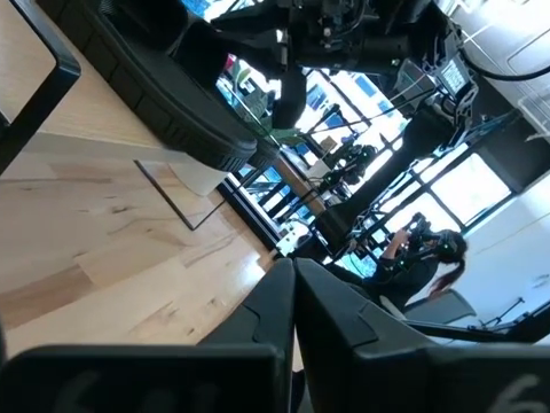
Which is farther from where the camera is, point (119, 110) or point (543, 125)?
point (543, 125)

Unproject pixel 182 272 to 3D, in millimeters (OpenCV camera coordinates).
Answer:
(-114, 82, 455)

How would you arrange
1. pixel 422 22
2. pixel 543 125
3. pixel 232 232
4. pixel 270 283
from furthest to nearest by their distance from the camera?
pixel 543 125 > pixel 232 232 > pixel 422 22 > pixel 270 283

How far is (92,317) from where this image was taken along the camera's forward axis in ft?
0.965

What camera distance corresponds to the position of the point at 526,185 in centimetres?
415.1

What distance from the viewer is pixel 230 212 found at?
76.2 cm

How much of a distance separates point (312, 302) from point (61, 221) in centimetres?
33.5

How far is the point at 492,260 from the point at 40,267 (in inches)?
185.73

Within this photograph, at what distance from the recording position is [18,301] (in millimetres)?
250

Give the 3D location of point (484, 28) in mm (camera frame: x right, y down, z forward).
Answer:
(1992, -1698, 3586)

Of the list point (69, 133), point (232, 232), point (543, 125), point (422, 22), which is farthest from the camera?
point (543, 125)

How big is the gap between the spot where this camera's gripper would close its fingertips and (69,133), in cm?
11.9

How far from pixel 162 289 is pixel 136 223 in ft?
0.328

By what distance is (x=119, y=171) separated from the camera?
506 mm

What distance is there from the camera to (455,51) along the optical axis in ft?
1.365

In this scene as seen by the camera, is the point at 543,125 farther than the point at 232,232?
Yes

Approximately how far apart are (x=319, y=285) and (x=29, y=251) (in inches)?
11.49

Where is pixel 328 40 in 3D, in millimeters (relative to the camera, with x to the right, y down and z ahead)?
(52, -162, 364)

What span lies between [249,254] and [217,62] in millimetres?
374

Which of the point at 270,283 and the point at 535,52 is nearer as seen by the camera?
the point at 270,283

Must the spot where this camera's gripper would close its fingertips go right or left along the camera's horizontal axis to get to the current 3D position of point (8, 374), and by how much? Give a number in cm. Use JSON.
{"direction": "left", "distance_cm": 3.1}

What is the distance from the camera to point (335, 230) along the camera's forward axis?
2.402 feet

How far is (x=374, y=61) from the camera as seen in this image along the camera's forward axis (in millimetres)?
395

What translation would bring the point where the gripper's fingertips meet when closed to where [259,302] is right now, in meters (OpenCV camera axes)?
(-0.010, -0.001, -0.035)

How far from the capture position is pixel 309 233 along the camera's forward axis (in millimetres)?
812

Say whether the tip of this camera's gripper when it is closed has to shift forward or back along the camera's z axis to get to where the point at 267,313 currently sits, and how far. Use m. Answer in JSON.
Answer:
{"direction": "back", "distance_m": 0.040}

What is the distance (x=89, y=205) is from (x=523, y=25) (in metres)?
3.970
